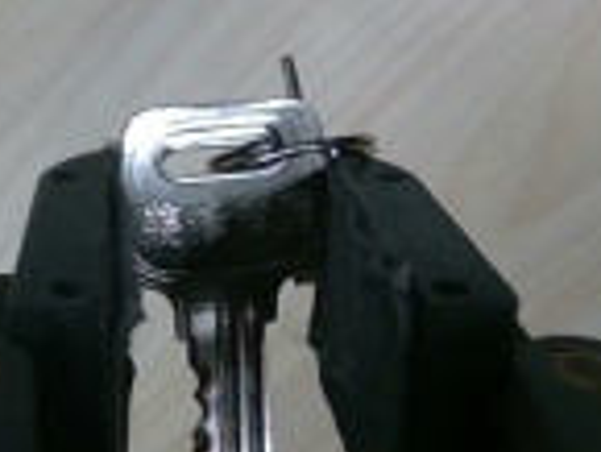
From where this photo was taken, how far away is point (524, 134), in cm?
27.5 centimeters
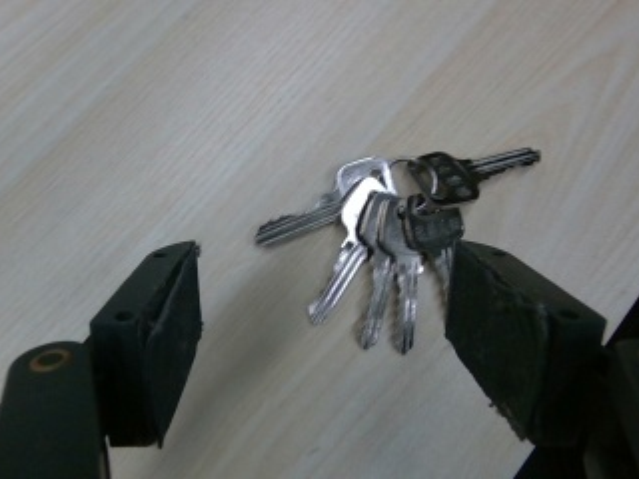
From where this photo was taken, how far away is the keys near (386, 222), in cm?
15.0 centimeters
